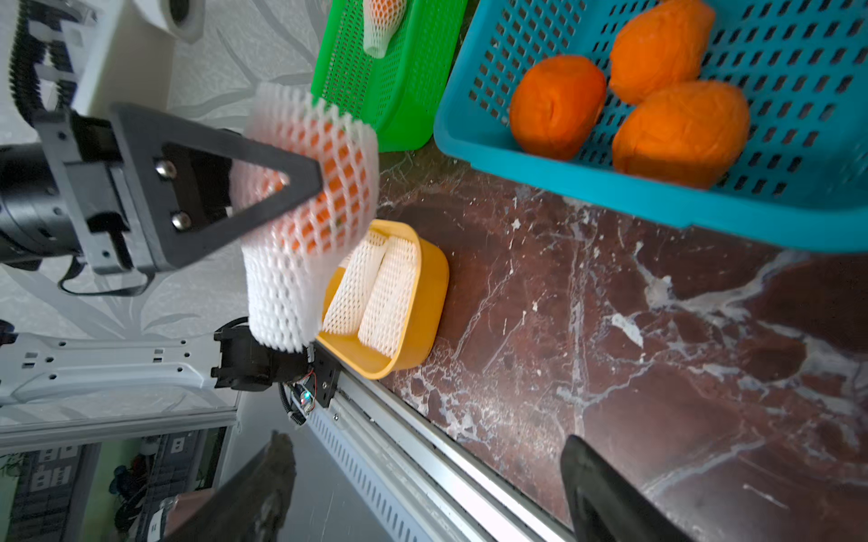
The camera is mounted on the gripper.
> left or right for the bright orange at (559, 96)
right
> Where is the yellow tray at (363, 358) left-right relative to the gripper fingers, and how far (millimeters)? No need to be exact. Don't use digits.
left by seventy-four millimetres
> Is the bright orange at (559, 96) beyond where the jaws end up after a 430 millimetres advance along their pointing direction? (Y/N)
N
